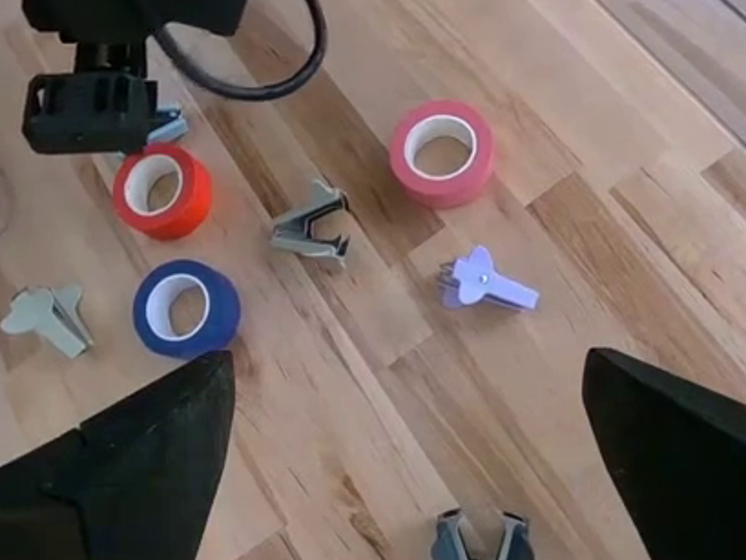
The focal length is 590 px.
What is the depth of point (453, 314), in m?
0.354
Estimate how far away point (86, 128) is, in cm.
27.6
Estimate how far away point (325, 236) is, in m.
0.384
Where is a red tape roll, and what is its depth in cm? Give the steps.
Location: (444, 117)
Edge pixels: (442, 101), (442, 207)
Size in the image = 207 - 101 = 106 px
True size: about 6.6 cm
Depth = focal length * true size / size in the image = 590 * 6.6 / 106 = 36.7 cm
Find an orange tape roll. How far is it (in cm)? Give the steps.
Location: (166, 223)
Edge pixels: (121, 169), (208, 213)
Size in the image = sqrt((208 - 121)^2 + (213 - 169)^2) = 97 px
True size: about 6.6 cm
Depth = focal length * true size / size in the image = 590 * 6.6 / 97 = 40.1 cm
